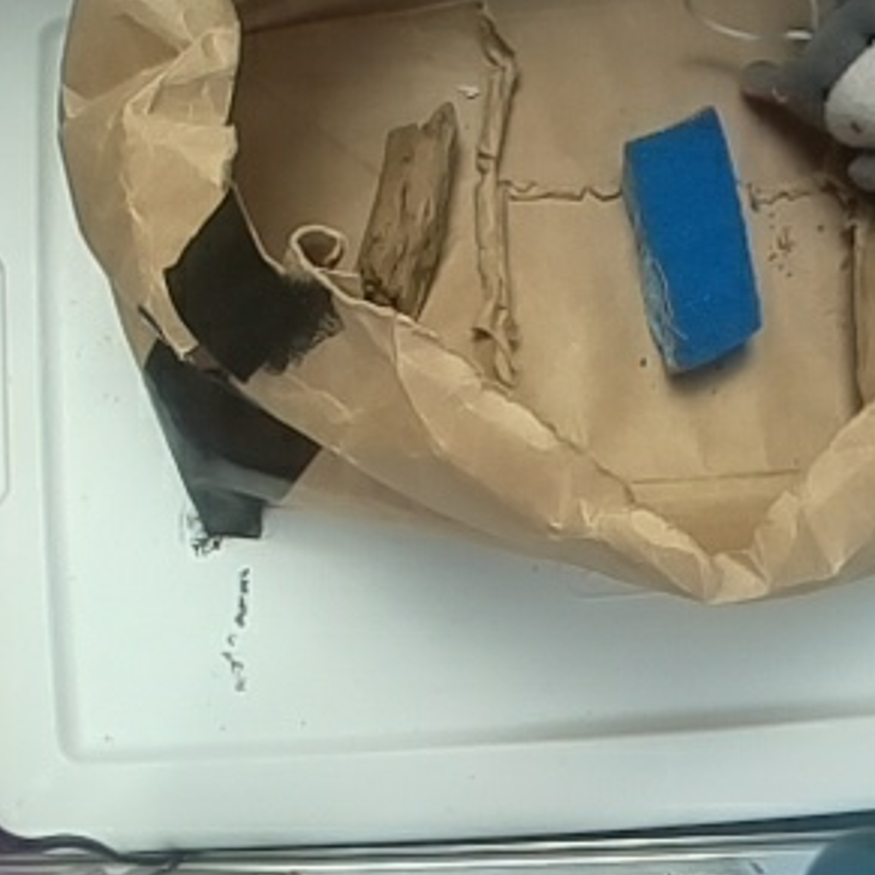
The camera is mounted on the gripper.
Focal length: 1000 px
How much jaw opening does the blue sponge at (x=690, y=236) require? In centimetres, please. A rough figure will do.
Roughly 3 cm
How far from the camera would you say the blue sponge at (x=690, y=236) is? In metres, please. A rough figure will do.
Roughly 0.27 m
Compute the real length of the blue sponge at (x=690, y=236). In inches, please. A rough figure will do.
Roughly 3 in
